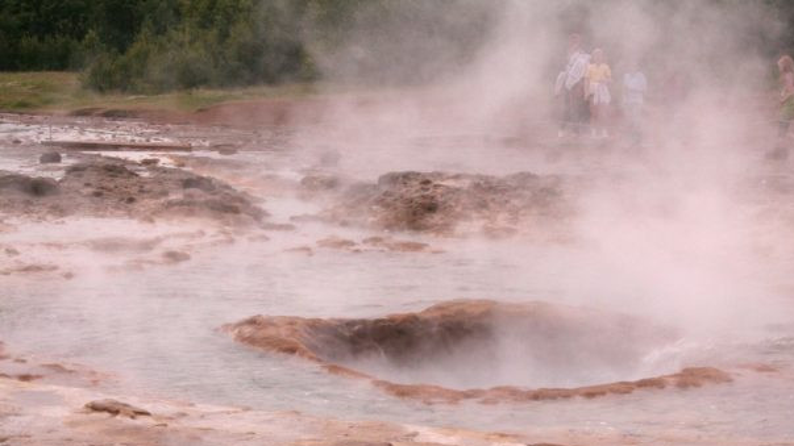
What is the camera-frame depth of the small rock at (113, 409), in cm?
464.5
